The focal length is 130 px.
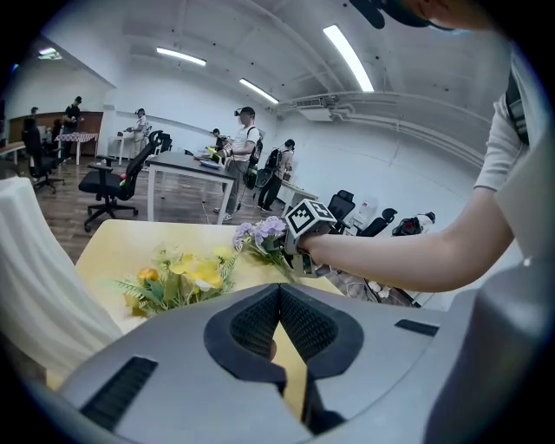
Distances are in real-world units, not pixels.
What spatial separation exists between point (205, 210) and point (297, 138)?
13.925ft

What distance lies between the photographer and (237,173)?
73.25 inches

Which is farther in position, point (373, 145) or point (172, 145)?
point (172, 145)

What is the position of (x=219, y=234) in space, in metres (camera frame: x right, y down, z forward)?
(-0.201, 0.055, 0.446)

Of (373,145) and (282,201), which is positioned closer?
(373,145)

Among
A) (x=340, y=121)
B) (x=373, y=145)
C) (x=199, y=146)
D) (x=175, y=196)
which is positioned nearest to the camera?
(x=175, y=196)

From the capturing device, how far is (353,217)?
2881 millimetres

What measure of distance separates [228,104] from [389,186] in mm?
5804

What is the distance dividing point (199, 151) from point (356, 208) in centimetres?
540.8

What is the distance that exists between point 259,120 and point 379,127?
4442mm

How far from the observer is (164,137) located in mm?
3172

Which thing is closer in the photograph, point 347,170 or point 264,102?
point 347,170

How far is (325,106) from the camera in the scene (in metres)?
2.90

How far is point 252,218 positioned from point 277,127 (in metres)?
5.01

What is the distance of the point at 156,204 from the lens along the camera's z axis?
5.497 feet

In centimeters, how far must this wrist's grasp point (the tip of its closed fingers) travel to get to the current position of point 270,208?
366.7

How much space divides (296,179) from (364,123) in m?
2.78

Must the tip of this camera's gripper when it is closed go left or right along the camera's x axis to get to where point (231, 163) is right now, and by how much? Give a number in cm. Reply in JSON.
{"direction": "left", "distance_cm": 66.5}

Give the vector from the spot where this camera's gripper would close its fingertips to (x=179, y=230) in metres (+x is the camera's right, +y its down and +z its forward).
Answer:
(-0.317, -0.018, 0.257)

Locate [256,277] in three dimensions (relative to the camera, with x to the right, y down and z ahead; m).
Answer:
(-0.053, 0.153, 0.325)

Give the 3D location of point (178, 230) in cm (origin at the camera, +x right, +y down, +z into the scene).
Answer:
(-31.2, 3.5, 36.2)

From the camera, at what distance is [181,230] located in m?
0.37

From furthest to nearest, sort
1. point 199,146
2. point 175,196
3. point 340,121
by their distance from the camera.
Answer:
point 199,146 → point 340,121 → point 175,196

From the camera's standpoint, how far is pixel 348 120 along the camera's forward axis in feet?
9.21

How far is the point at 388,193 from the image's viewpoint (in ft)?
8.21

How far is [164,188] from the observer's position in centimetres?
193.9
